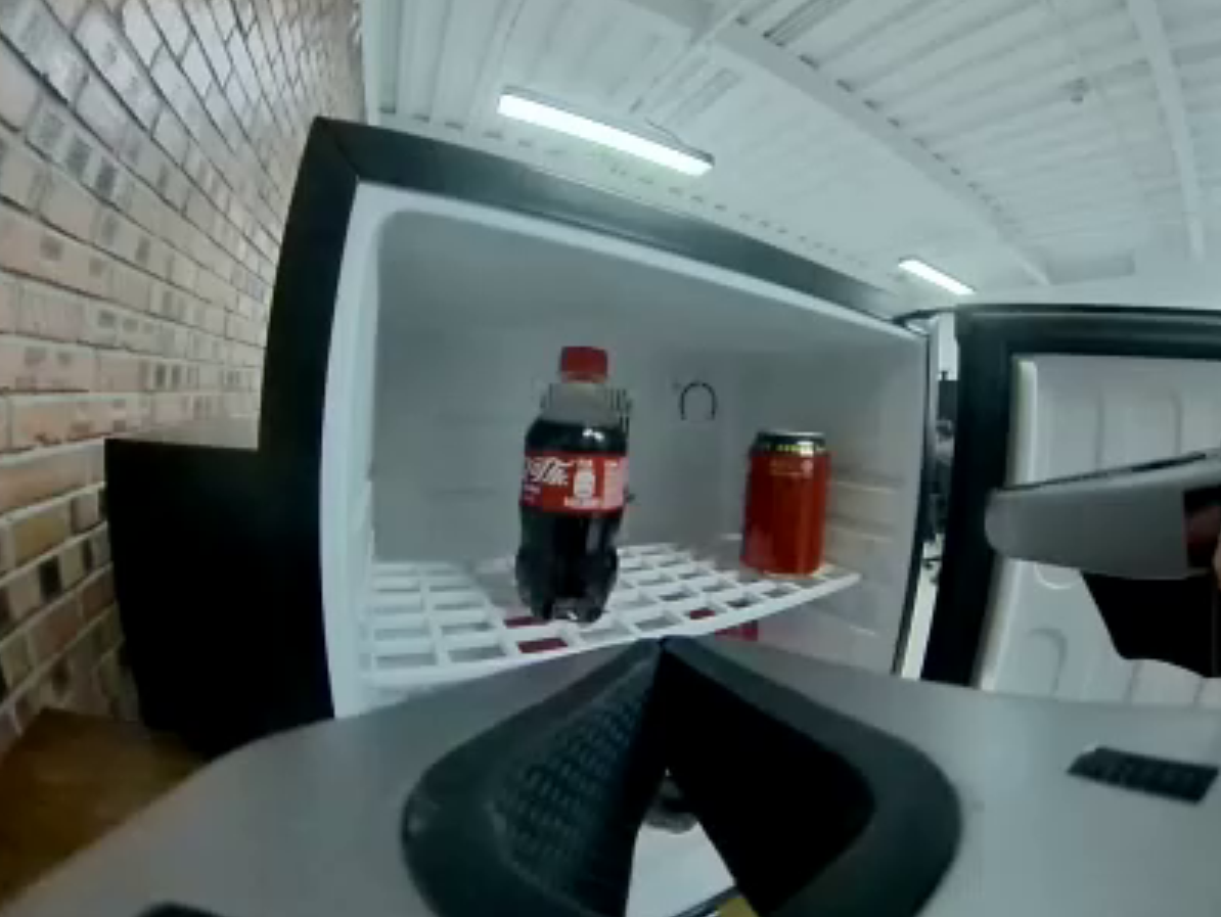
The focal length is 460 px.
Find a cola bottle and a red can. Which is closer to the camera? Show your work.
Cola bottle: pixel (572, 489), depth ≈ 24.2 cm
Red can: pixel (786, 501), depth ≈ 33.2 cm
Compare the depths: 24.2 < 33.2
Closer: cola bottle
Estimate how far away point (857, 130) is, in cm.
205.5
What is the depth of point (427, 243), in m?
0.17
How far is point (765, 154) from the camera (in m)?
2.65
